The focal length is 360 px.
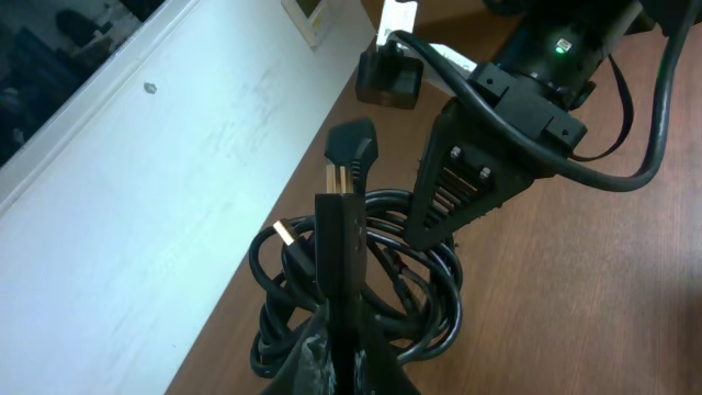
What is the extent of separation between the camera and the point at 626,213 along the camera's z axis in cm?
43.1

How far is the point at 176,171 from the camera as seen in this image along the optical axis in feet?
2.03

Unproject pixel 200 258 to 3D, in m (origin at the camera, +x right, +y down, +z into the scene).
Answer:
(-0.285, 0.113, 0.665)

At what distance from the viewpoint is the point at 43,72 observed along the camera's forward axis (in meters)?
0.54

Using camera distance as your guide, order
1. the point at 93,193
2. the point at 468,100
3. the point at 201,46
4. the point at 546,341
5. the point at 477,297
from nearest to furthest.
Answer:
the point at 468,100 → the point at 546,341 → the point at 477,297 → the point at 93,193 → the point at 201,46

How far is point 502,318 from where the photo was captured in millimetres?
432

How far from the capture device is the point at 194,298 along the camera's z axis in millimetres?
664

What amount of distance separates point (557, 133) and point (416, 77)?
86 mm

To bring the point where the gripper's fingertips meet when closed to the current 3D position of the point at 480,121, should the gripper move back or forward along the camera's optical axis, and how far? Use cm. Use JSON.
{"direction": "forward", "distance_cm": 10.4}

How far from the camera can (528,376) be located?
1.268ft

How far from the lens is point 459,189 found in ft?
0.72

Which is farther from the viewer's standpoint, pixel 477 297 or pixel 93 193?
pixel 93 193

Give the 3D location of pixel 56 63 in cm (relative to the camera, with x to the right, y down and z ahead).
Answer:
(-45.8, -20.9, 54.6)

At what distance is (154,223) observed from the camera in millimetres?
598

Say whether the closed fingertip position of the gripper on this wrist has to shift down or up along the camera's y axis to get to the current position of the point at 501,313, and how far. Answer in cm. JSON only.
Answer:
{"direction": "down", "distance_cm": 10.8}

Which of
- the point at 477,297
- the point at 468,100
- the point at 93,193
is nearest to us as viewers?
the point at 468,100

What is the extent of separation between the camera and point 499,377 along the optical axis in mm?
399

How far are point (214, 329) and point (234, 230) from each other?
189 mm

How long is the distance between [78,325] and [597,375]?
681 mm

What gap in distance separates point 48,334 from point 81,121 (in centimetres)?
30.8

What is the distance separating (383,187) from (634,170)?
369 millimetres

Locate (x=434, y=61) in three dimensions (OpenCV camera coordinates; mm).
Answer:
(45, -74, 193)

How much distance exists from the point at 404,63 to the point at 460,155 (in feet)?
0.21

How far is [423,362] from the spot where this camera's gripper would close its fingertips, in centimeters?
40.4

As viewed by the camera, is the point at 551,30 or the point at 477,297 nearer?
the point at 551,30

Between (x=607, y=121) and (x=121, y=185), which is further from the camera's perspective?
(x=121, y=185)

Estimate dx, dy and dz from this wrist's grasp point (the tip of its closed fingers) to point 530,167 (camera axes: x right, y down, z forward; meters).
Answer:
(0.099, -0.051, 0.101)
